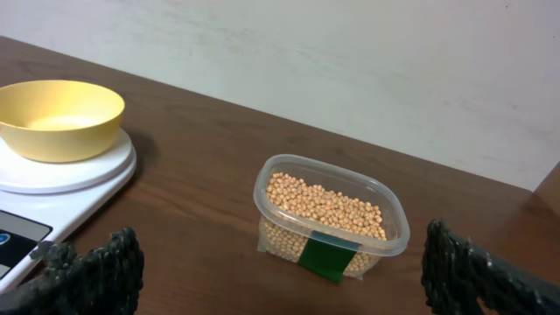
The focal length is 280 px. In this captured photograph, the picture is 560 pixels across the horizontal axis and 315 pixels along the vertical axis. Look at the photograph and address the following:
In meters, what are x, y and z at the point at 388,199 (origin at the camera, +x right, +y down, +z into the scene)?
(0.129, 0.050, 0.326)

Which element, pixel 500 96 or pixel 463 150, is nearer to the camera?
pixel 500 96

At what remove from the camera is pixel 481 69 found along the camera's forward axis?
0.540 meters

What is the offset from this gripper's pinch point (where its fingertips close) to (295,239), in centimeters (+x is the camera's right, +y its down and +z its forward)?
(1.7, 4.5, 17.8)

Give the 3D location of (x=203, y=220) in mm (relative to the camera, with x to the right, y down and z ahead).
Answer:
(-83, 72, 317)

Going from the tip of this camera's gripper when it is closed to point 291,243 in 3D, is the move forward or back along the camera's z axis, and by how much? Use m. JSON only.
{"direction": "forward", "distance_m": 0.183}

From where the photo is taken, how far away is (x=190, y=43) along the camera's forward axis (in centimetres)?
56.2

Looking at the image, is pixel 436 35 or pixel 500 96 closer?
pixel 436 35

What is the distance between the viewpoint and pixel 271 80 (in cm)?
58.5

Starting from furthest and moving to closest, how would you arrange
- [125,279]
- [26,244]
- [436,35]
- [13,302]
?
1. [436,35]
2. [26,244]
3. [125,279]
4. [13,302]

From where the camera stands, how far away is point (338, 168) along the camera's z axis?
0.346 meters

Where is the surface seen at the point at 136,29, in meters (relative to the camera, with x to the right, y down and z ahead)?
(-0.280, -0.251, 0.558)

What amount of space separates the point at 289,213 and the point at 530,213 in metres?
0.551

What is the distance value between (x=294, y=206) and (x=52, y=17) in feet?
2.085

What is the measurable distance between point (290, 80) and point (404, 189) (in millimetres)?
302

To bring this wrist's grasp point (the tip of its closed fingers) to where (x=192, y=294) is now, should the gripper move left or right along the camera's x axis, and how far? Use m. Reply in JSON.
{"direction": "left", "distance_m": 0.073}

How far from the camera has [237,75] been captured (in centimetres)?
58.6

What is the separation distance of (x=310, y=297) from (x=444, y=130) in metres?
0.510

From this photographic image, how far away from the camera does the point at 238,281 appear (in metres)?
0.264

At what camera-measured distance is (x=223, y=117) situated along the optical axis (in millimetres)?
544

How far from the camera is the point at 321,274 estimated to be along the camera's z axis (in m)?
0.290

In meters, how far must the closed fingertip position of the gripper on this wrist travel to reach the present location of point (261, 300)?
0.184

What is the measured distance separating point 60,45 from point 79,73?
0.297 feet

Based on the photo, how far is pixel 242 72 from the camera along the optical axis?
1.910 ft

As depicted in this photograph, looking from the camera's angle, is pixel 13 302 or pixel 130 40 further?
pixel 130 40

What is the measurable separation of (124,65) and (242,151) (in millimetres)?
354

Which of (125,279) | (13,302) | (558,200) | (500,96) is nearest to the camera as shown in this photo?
(13,302)
